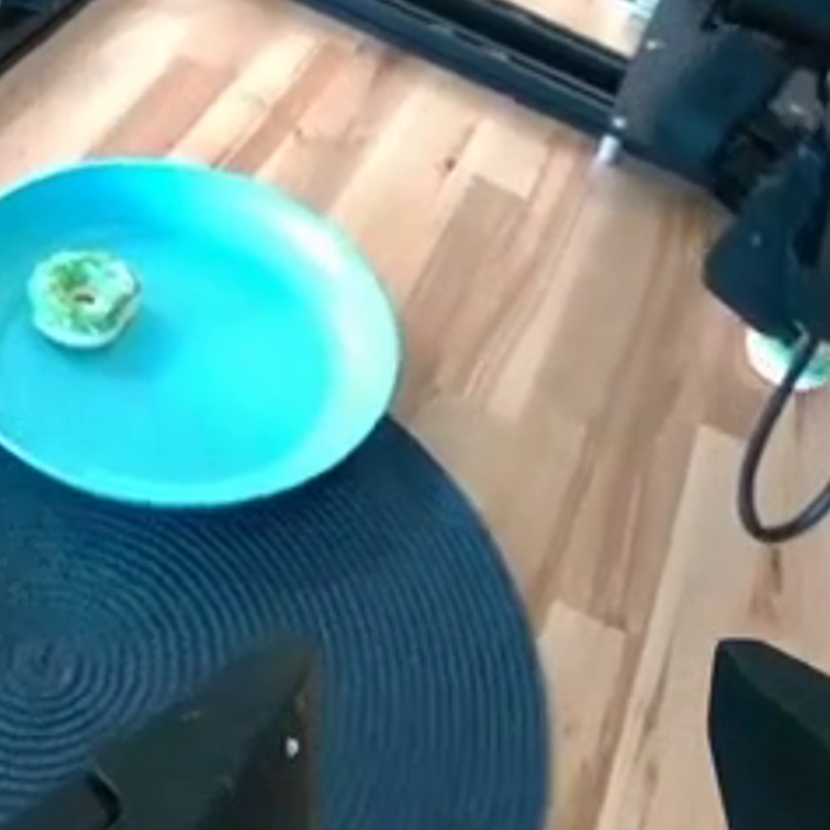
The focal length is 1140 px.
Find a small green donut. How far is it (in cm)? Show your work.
Location: (85, 292)
Opposite edges: (29, 301), (138, 301)
Span in pixels = 138 - 29 = 109 px
Physical span ≈ 4.8 cm
Distance from the camera = focal length · physical span / span in pixels = 1140 · 4.8 / 109 = 50.2 cm
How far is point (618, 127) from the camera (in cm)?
71.9
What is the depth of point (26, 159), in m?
0.579
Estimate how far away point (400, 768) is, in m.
0.435
